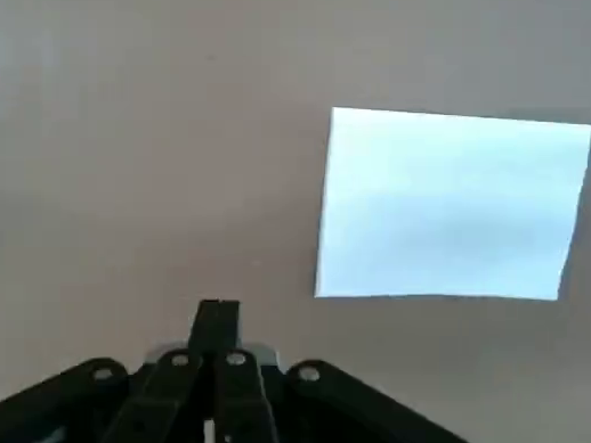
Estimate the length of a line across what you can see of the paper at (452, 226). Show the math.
Real size ≈ 20.6 cm
Edges: (448, 294), (460, 117)
Size in pixels = √((460 - 448)² + (294 - 117)²) = 177 px
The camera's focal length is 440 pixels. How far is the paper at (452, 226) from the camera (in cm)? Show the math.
Distance from the camera = focal length × real size / size in pixels = 440 × 20.6 / 177 = 51.2 cm
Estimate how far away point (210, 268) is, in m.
0.477
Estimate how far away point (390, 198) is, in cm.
48.3
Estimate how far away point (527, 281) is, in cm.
52.5
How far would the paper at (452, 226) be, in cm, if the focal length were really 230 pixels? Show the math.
Distance from the camera = focal length × real size / size in pixels = 230 × 20.6 / 177 = 26.8 cm
